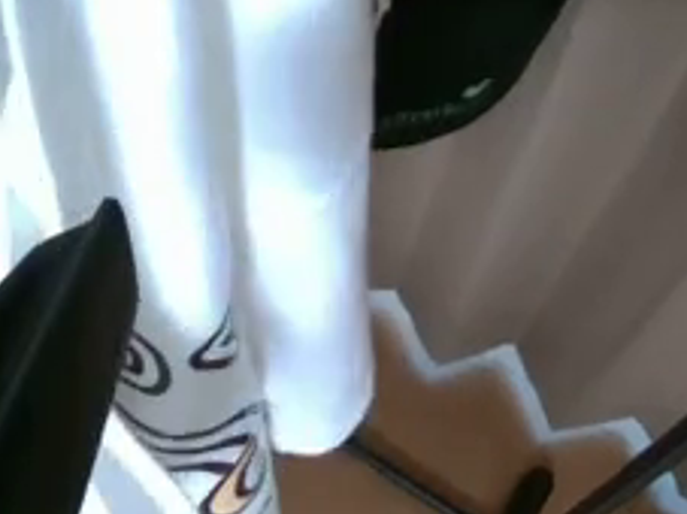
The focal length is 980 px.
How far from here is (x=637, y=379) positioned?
3.568ft

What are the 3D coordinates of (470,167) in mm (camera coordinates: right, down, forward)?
(133, -90, 1011)

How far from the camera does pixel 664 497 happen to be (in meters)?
1.300

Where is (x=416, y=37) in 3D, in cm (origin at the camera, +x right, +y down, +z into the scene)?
(4.8, -13.9, 63.3)

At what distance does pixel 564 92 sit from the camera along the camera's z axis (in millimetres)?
833

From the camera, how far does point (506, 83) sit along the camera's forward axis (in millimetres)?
744

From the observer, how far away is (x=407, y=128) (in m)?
0.740

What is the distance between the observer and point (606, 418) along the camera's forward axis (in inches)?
47.75

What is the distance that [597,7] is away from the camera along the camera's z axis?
0.747 meters

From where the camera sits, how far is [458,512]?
123.0 cm

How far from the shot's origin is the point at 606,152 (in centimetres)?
92.8
